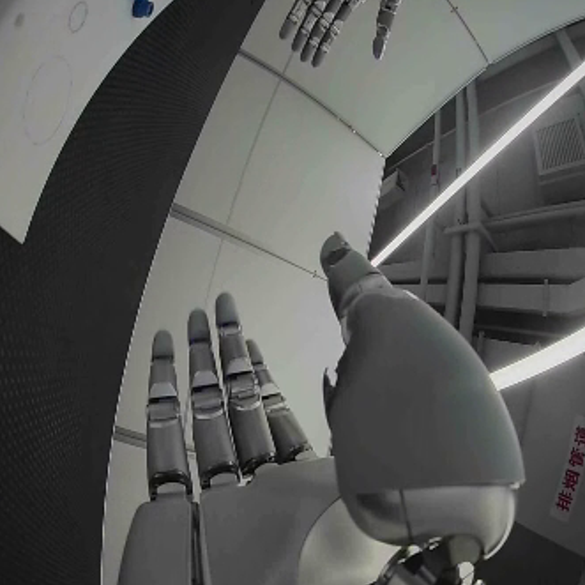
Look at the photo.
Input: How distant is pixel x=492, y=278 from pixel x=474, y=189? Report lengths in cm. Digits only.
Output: 86.7
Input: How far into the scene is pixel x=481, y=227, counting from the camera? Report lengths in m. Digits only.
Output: 1.939
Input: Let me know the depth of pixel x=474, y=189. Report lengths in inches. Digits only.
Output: 83.1
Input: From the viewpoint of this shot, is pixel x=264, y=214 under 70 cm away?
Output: Nope
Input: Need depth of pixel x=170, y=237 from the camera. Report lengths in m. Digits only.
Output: 1.148
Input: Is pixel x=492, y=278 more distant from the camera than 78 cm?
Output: Yep
